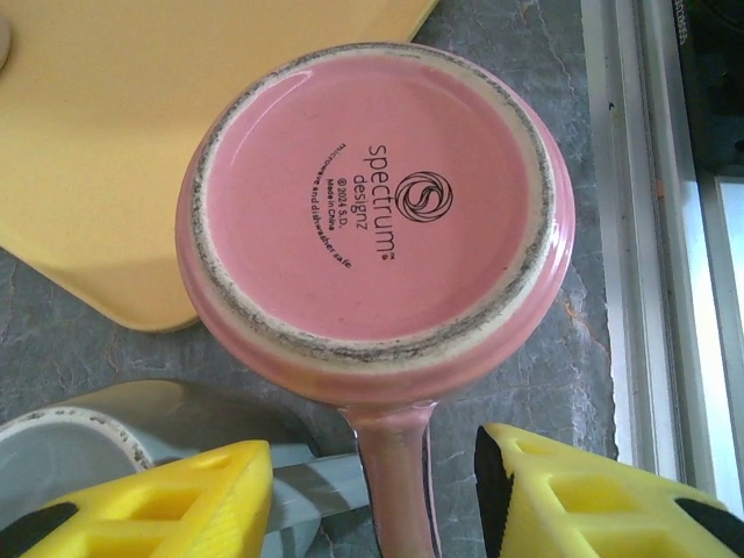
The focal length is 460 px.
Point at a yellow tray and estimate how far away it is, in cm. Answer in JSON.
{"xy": [114, 86], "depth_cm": 25.6}
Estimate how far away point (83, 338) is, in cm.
20.9
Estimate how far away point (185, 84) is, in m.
0.253
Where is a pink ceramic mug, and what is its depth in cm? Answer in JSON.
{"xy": [376, 221], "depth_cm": 9.4}
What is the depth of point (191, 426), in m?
0.115
